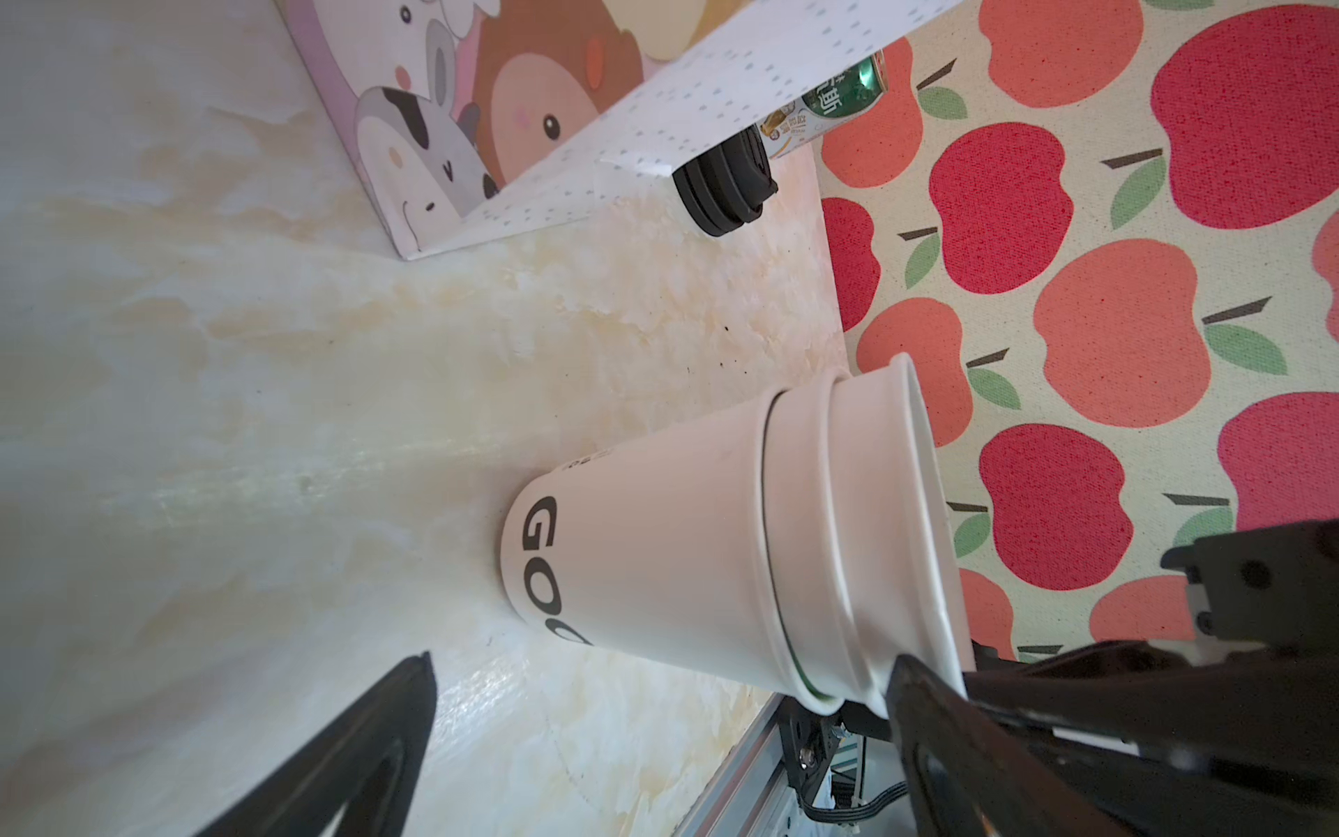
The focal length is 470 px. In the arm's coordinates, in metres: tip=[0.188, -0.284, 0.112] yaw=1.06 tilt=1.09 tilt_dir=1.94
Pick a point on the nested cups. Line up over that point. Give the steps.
Nested cups: at (688, 552)
Going straight down, the gripper lands at: (412, 633)
Gap right in the image ≈ 0.022 m
Gap up in the image ≈ 0.023 m
Image right, in the arm's axes = (cos(yaw), sin(yaw)) = (cos(1.06), sin(1.06)) = (0.489, 0.872)
Image up, in the arm's axes = (-sin(yaw), cos(yaw)) = (-0.872, 0.489)
Move = gap right × image right + gap up × image up = 0.022 × (0.489, 0.872) + 0.023 × (-0.872, 0.489) = (-0.009, 0.030) m
New position = tip + move = (0.188, -0.284) + (-0.009, 0.030) = (0.179, -0.254) m
Length of the move = √((-0.009)² + 0.030²) = 0.031 m
Already lined up (within 0.02 m)? 0.031 ≥ 0.02, so no
